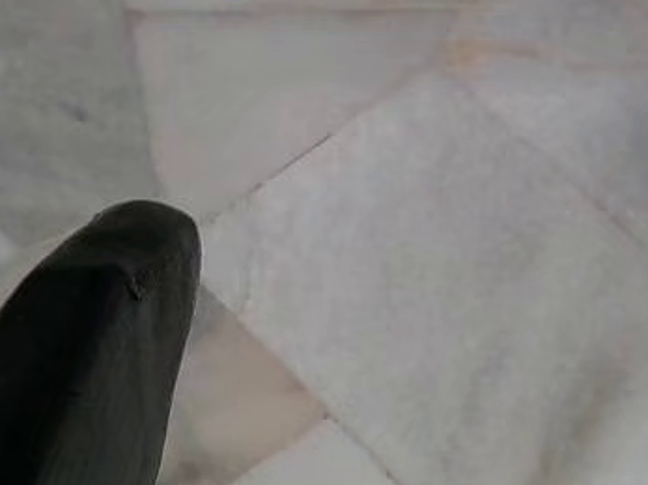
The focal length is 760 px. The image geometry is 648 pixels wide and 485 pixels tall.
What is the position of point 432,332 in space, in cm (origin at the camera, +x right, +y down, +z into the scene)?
(9.7, 8.0, 66.9)

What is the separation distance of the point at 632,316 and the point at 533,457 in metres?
0.152

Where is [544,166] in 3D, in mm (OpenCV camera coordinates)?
(183, -62, 610)

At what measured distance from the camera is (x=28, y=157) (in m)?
0.814

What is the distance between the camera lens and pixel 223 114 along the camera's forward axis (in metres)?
0.712

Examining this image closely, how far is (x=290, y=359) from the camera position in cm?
72.7

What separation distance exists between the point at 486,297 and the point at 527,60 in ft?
0.670

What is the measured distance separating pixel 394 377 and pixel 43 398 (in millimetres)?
641

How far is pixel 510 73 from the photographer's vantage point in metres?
0.607

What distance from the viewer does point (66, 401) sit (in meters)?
0.065

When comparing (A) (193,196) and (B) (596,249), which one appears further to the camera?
(A) (193,196)

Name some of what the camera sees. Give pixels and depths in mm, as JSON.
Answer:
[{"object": "marble floor", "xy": [406, 295], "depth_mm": 673}]

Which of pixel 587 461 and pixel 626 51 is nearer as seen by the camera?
pixel 626 51

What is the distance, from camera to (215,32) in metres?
0.701

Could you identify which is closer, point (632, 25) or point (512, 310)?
point (632, 25)

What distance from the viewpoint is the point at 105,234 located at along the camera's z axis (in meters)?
0.086

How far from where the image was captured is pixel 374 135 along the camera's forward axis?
0.660 m

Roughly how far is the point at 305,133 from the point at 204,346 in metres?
0.236
